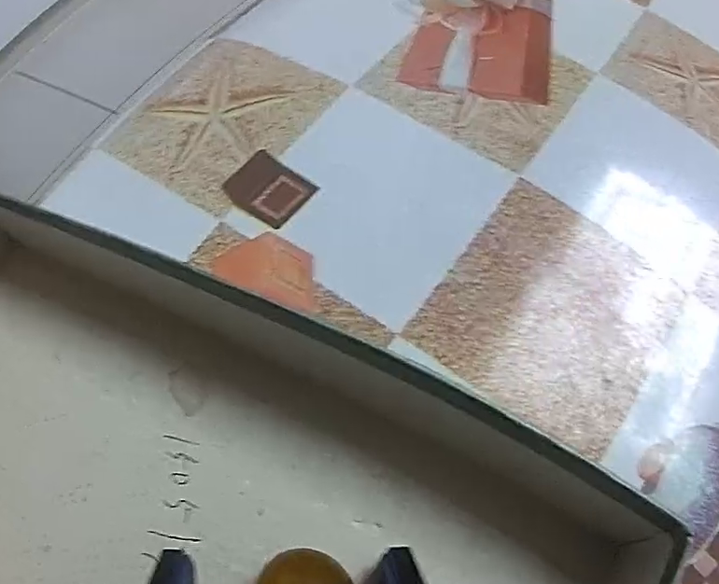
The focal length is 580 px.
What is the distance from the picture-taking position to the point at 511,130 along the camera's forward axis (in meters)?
0.18

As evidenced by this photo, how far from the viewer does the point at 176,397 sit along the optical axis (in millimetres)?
138

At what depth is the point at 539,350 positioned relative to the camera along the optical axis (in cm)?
14.6

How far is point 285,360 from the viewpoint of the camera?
0.433ft

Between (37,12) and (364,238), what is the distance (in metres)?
1.40

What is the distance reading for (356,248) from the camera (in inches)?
6.37

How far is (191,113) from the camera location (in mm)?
187

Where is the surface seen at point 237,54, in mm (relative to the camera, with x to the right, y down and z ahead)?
(-42, -90, 199)

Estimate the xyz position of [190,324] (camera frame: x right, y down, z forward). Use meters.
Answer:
(-0.043, 0.008, 0.143)

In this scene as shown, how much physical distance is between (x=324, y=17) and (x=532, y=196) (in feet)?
0.35

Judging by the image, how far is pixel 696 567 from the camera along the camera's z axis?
117 millimetres

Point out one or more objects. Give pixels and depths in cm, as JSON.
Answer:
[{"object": "box", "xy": [74, 383], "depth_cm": 14.2}, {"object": "checkered cloth", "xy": [578, 234], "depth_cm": 16.1}]

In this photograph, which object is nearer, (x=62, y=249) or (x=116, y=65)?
(x=62, y=249)

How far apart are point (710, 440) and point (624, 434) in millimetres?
27

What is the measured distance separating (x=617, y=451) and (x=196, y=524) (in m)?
0.11

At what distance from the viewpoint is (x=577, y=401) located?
0.14 meters

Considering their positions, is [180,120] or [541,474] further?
[180,120]
